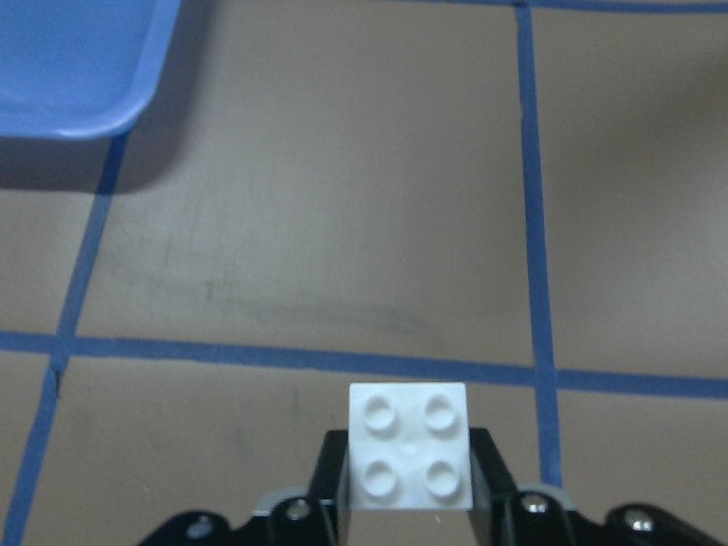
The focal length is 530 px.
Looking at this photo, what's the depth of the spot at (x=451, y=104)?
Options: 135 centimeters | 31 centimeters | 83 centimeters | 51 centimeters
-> 31 centimeters
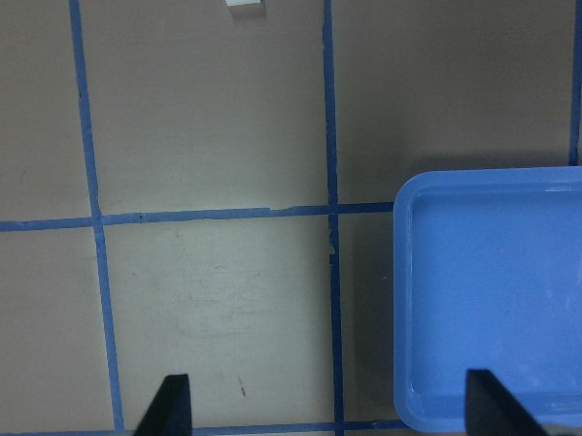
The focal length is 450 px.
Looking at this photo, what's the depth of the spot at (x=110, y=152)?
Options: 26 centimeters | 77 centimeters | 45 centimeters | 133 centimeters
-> 45 centimeters
